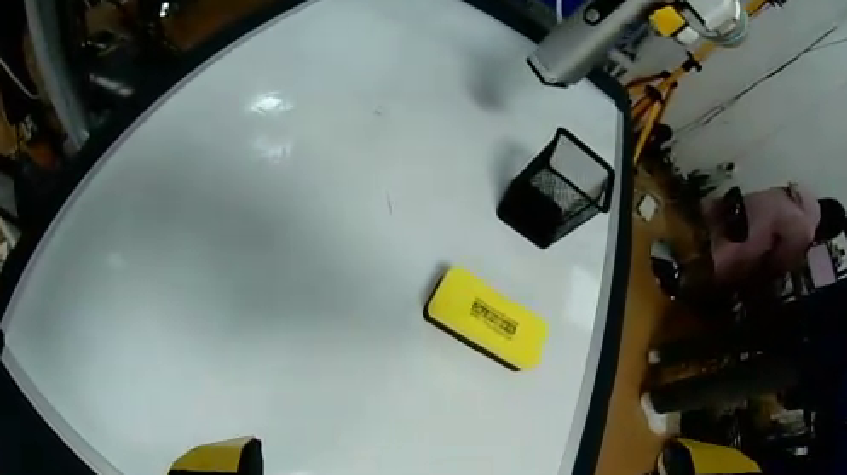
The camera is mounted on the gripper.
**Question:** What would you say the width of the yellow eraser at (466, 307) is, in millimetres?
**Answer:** 54

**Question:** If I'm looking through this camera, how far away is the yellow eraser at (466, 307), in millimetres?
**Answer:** 301

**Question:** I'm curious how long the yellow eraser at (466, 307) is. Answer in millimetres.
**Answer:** 110

